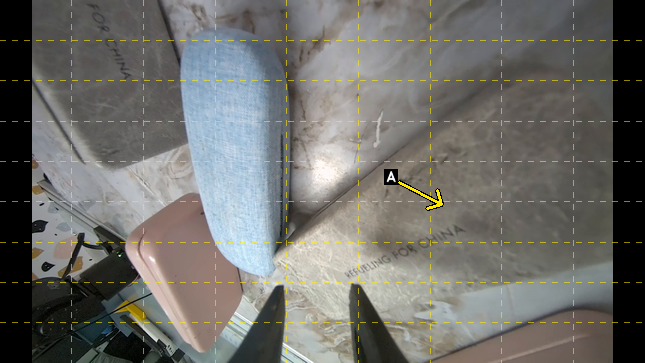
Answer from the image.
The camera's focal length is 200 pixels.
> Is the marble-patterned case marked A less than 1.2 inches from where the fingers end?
no
